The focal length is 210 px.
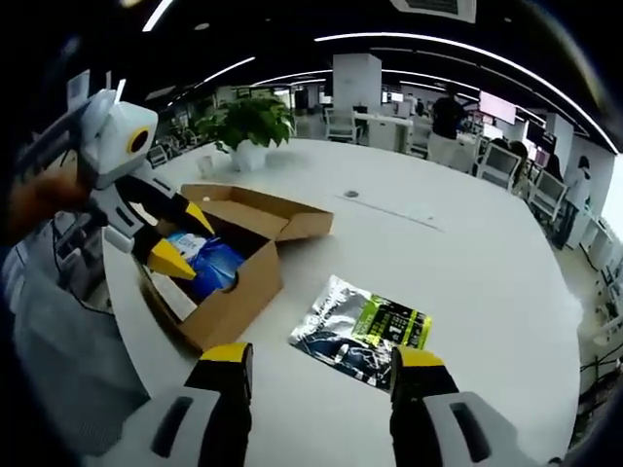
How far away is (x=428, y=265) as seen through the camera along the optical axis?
0.327 meters

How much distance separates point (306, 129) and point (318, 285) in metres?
5.136

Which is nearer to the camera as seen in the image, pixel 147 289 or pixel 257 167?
pixel 147 289

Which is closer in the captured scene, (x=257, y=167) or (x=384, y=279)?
(x=384, y=279)

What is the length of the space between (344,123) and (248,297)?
11.098ft

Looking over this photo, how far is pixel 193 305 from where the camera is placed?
0.201 m

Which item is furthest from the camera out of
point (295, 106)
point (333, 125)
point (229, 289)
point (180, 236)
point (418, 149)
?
point (295, 106)

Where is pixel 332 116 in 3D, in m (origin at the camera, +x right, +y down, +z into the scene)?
(0.199, -2.177, 2.834)

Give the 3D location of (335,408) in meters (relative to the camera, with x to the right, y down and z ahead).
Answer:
(0.016, 0.169, 0.172)

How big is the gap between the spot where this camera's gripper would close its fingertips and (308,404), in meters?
0.123

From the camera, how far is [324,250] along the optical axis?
363 millimetres

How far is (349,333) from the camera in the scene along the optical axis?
0.241 meters

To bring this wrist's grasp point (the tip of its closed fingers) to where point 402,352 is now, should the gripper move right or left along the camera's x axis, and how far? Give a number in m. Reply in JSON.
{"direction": "right", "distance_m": 0.026}

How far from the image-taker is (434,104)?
5.988ft

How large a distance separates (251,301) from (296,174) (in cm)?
51.6

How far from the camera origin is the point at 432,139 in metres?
2.095

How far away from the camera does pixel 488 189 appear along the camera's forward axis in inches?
24.71

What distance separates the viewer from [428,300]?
0.272 metres

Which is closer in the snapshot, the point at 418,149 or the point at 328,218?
the point at 328,218

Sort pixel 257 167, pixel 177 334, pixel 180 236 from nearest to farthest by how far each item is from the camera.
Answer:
pixel 177 334 → pixel 180 236 → pixel 257 167

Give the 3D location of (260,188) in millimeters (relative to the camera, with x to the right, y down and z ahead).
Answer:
(-179, -186, 582)

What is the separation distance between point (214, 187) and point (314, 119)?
5.306 metres

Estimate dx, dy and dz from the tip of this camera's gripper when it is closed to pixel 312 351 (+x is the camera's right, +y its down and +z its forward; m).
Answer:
(-0.020, 0.066, 0.098)

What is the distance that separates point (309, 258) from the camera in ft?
1.144

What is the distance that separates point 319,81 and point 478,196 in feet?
19.623

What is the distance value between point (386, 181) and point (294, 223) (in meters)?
0.460

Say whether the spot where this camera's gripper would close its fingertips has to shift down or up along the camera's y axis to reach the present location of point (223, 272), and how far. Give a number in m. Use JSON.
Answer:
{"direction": "up", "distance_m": 0.026}
